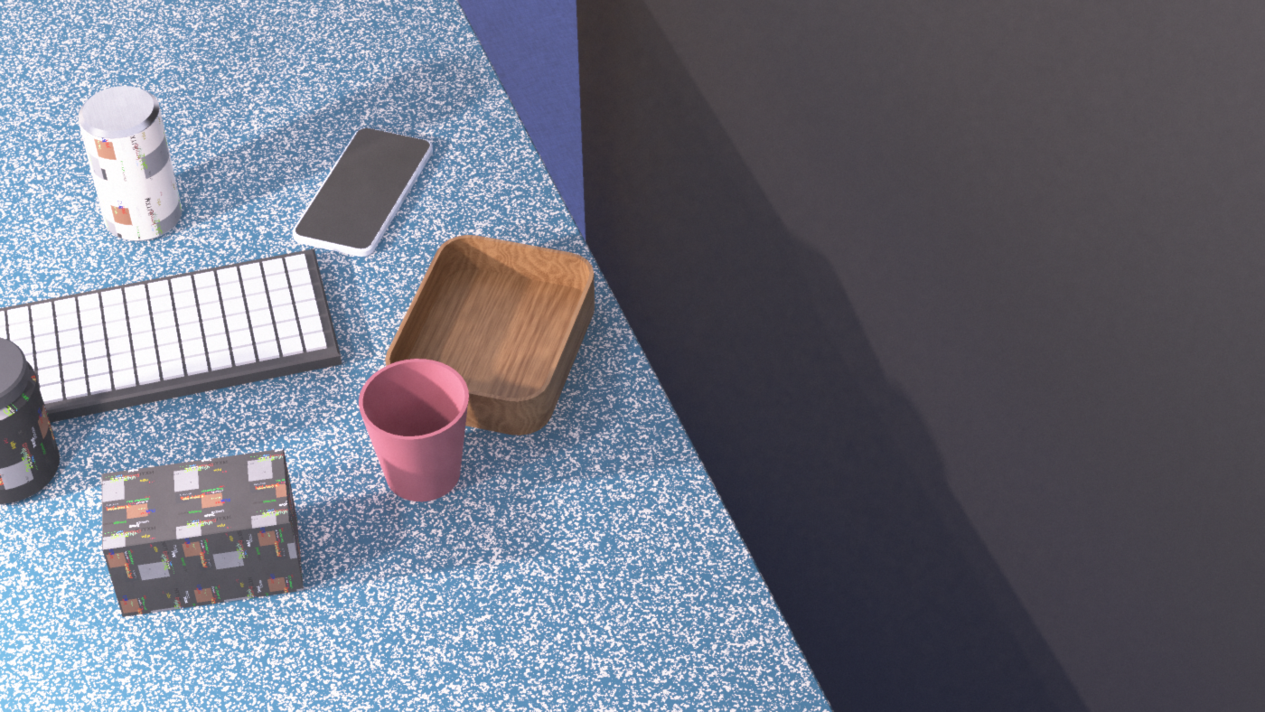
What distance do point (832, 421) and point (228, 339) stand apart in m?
0.57

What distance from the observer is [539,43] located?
3.33 m

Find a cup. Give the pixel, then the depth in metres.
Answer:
(416,412), 1.657 metres

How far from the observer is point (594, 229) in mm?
2669

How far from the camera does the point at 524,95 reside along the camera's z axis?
324.8 cm

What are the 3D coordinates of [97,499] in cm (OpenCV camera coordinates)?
(-40.7, 10.9, 164.9)

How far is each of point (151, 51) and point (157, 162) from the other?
0.27m

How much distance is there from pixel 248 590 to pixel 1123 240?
2.198ft

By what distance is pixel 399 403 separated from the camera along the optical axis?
1647 mm

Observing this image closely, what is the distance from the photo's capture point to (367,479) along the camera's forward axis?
1659 mm

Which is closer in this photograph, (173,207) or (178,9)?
(173,207)

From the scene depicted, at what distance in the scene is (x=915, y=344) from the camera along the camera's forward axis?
1.74 m

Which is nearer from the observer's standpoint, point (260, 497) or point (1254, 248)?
point (1254, 248)

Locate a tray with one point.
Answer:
[501,326]

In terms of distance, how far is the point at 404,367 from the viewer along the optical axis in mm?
1629

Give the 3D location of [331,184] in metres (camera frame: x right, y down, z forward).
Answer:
(-0.262, -0.149, 1.883)

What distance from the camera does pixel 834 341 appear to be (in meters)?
1.92

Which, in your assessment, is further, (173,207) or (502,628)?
(173,207)

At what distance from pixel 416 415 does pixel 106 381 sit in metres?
0.26
